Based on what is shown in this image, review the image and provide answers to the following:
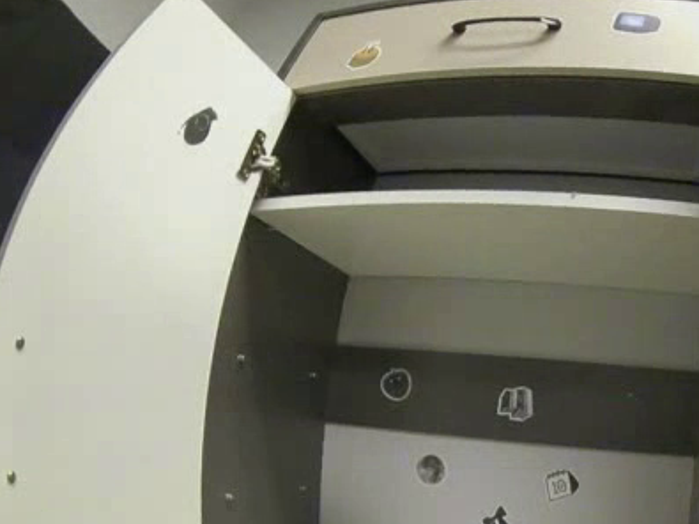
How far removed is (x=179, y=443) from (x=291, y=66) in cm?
45.0

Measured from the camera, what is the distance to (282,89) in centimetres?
60.2

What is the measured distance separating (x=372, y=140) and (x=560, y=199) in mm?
335

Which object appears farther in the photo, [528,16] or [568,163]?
[568,163]

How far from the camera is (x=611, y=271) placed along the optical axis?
1.928 feet

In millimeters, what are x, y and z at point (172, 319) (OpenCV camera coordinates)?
(-161, 44, 493)

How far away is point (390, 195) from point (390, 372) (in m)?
0.31

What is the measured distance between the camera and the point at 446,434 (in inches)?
26.42

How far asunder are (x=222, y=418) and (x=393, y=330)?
288 millimetres

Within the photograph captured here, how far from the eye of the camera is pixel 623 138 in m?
0.59

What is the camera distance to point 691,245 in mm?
460

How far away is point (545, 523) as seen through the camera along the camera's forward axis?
577mm

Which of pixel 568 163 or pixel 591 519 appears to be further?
pixel 568 163

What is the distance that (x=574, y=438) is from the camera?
0.60 metres

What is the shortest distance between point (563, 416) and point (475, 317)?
184 millimetres

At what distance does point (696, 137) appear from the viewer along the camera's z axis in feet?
1.74

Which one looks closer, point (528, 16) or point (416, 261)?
point (528, 16)

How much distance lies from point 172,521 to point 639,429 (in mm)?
533

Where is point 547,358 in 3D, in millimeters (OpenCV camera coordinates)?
(242, 134, 651)

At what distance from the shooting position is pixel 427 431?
684 millimetres

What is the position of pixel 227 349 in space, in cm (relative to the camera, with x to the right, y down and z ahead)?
(-12.7, 8.8, 56.7)
